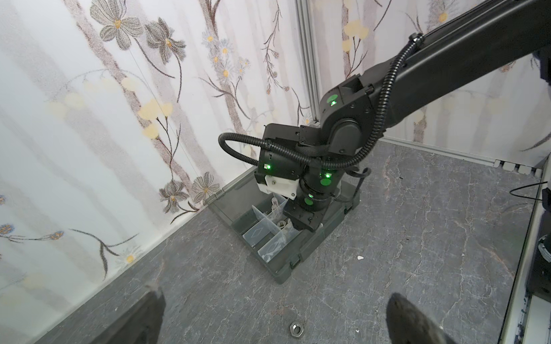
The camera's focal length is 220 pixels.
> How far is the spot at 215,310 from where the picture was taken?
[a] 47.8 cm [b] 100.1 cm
[a]
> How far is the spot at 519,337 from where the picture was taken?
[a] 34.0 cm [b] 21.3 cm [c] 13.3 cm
[a]
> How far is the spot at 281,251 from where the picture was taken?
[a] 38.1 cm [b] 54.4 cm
[b]
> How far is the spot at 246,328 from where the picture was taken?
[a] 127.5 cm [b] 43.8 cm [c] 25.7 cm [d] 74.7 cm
[b]
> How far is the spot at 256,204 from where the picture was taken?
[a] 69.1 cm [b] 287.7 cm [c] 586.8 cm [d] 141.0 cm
[a]
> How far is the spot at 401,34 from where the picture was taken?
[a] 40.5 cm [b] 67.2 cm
[b]
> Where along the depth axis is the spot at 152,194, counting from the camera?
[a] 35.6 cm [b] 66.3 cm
[b]
